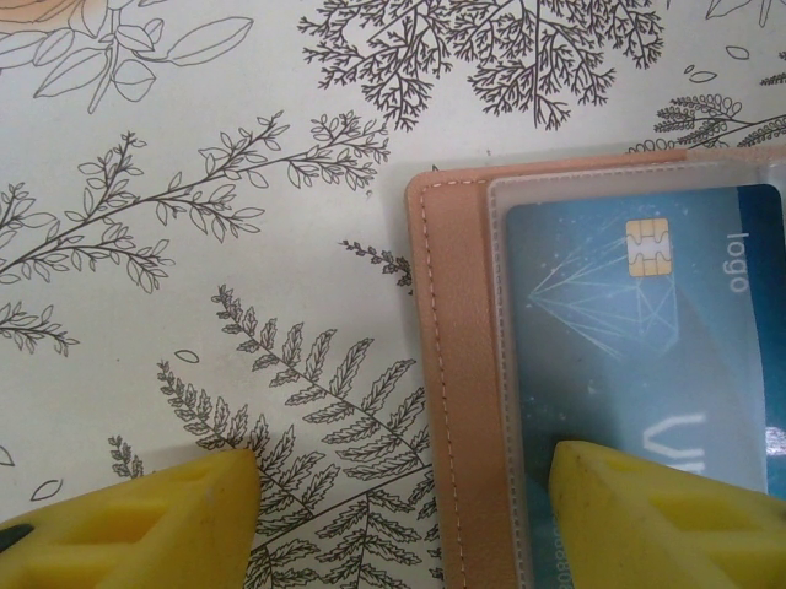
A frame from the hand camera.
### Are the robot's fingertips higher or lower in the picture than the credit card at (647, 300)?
lower

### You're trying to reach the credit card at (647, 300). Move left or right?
right

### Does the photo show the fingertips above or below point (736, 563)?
above

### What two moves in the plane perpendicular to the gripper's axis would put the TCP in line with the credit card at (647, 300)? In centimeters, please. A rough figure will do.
5 centimeters right / 3 centimeters up

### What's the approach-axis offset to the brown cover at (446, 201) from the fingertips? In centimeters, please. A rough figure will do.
2 centimeters

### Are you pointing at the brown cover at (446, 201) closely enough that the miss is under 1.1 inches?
no

